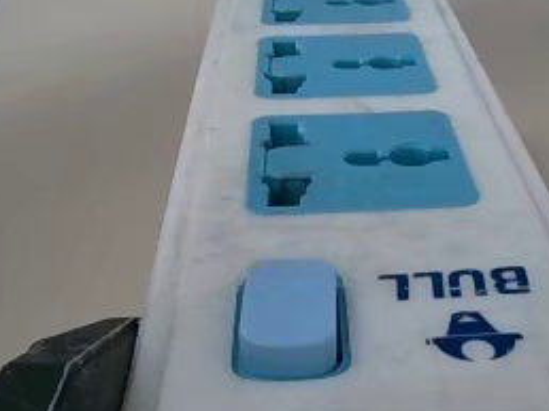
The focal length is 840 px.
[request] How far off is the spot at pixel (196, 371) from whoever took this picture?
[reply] 8.7 centimetres.
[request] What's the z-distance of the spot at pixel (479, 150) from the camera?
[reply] 12.9 centimetres.
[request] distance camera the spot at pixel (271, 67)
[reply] 16.0 centimetres.
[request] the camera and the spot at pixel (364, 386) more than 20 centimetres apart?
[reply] Nope.
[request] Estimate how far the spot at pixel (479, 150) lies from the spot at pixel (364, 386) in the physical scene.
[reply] 5.7 centimetres.
